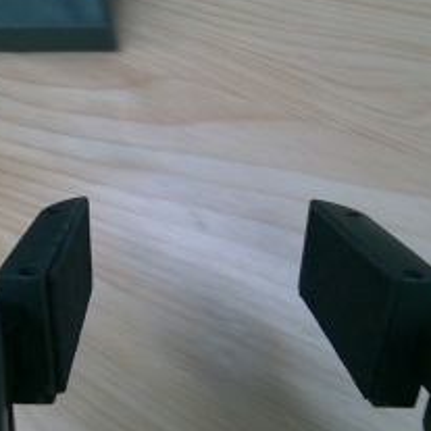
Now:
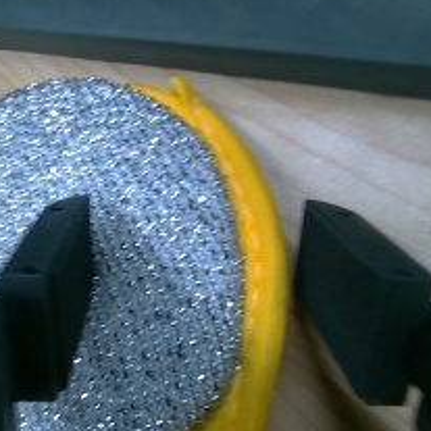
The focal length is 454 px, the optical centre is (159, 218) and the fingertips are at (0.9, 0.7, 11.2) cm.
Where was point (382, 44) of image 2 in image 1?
[6, 17]
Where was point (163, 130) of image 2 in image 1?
out of view
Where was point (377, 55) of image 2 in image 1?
[4, 23]
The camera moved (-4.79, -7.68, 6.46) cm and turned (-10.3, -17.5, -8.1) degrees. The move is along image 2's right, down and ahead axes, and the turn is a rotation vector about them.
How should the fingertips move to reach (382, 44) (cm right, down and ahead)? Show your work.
Same point in image 1: (6, 17)
Lens distortion: small
With the camera's turn undone = (6, 17) rotated by (10.3, 17.5, 8.1) degrees = (179, -89)
Disparity in x = 179 − 382 = -203 px
Pixels from centre = 179 − 159 = 20 px
Depth = (focal length × move right − pixels from centre × move ahead) / disparity = (454 × (-4.79) − 20 × 6.46) / (-203) = (-2174.66 − 129.2) / (-203) = -2303.86 / (-203) = 11.3 cm
Right of the camera = (x − centre x) × depth / focal length = (382 − 159) × 11.3 / 454 = 5.6 cm
Down from the camera = (y − centre y) × depth / focal length = (44 − 218) × 11.3 / 454 = -4.3 cm
From the fingertips = (right, down, depth) − fingertips = (5.6, -4.3, 11.3) − (0.9, 0.7, 11.2) = (4.7, -5.0, 0.1) cm
Between the fingers? no
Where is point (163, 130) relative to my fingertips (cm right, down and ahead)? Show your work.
Same point in image 1: out of view, so can't triangulate
Depth by eye ≈ 10.5 cm
Right of the camera = (x − centre x) × depth / focal length = (163 − 159) × 10.5 / 454 = 0.1 cm
Down from the camera = (y − centre y) × depth / focal length = (130 − 218) × 10.5 / 454 = -2.0 cm
From the fingertips = (right, down, depth) − fingertips = (0.1, -2.0, 10.5) − (0.9, 0.7, 11.2) = (-0.8, -2.7, -0.7) cm
Between the fingers? no
